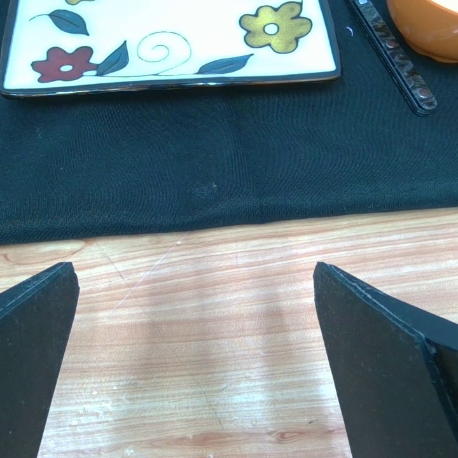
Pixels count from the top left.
Between the flowered plate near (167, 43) and the black cloth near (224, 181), the end effector is closest to the black cloth.
